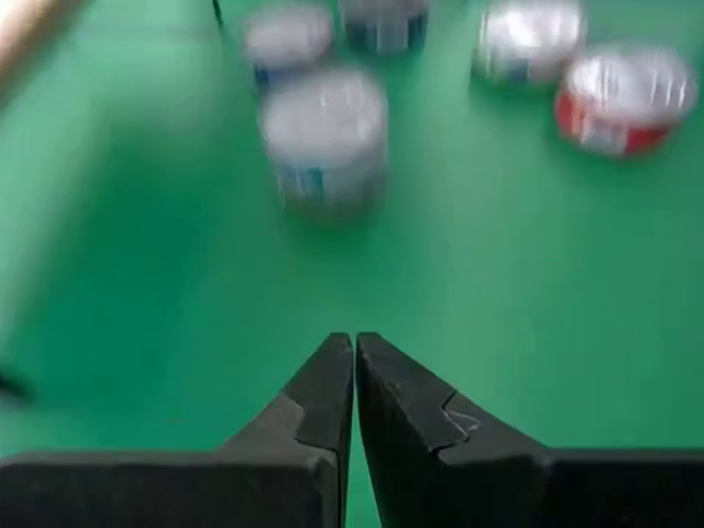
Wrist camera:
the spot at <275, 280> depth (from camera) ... 31.9 cm.
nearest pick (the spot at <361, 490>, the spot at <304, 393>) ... The spot at <304, 393>.
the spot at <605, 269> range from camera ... 31.6 cm.
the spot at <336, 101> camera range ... 31.8 cm.
